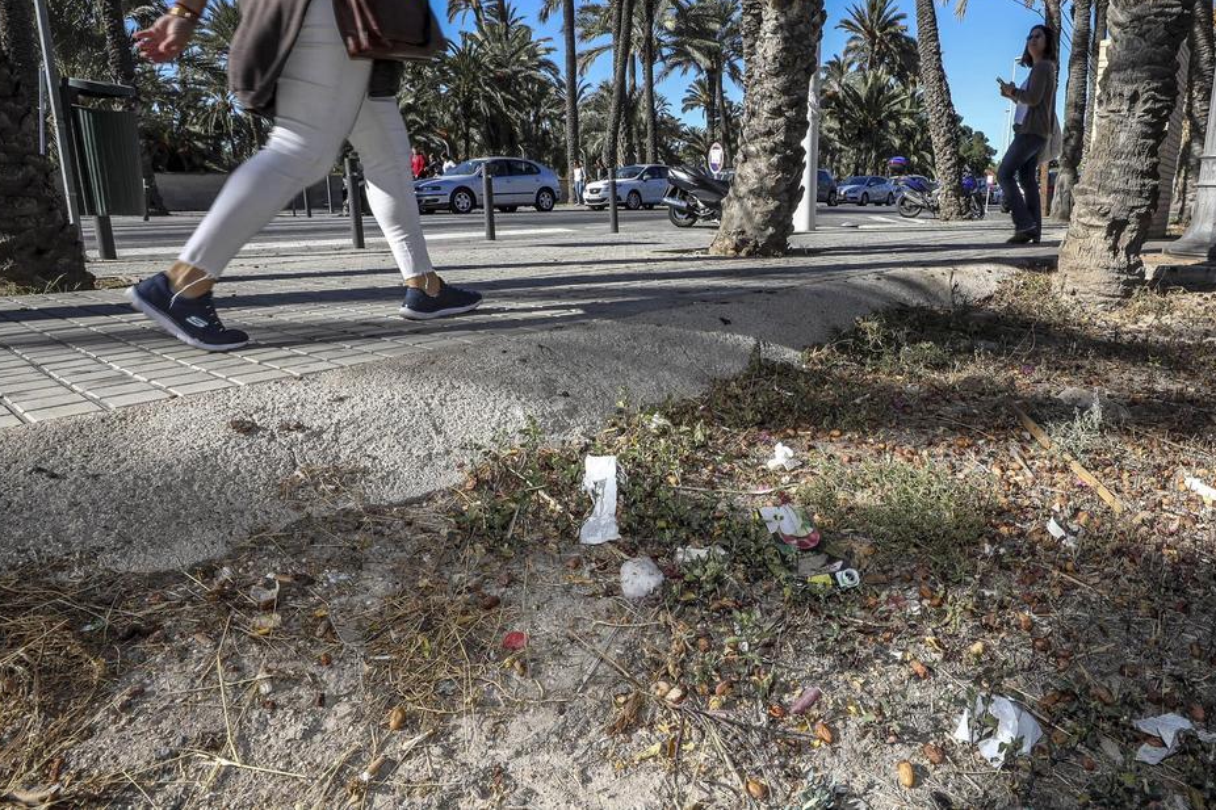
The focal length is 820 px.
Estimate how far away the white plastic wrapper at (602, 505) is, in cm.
229.1
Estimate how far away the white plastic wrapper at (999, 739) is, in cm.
180.4
